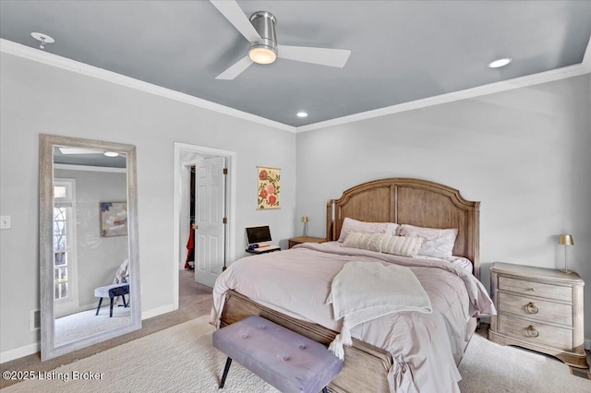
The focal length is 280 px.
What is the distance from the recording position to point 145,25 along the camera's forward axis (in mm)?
2111

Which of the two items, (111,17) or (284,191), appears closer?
(111,17)

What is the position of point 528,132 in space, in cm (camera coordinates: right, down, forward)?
(249, -69, 299)

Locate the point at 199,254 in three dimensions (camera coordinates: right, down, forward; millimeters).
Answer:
(-1623, 980, 4746)

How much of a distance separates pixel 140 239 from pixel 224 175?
1511 millimetres

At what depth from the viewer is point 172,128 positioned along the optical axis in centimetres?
347

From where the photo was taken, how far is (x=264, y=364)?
5.67 ft

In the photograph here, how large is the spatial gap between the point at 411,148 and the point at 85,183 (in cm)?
390

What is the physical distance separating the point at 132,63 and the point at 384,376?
131 inches

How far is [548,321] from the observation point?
2504mm

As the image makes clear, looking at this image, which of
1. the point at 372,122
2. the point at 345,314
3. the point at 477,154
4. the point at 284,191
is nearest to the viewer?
the point at 345,314

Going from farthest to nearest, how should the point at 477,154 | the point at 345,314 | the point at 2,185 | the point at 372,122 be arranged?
1. the point at 372,122
2. the point at 477,154
3. the point at 2,185
4. the point at 345,314

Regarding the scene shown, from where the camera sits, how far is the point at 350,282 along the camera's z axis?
2.03 m

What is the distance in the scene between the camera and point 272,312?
7.83ft

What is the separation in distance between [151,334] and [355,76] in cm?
347

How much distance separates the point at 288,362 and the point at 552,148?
3.28 meters

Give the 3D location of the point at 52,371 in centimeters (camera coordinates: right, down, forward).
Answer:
(-201, 144, 230)

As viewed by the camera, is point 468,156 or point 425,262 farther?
point 468,156

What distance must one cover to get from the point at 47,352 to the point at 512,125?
16.8ft

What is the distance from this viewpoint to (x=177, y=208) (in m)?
3.54

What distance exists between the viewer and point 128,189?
3068 mm

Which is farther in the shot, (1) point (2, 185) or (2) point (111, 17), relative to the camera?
(1) point (2, 185)

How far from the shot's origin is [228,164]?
13.9 feet
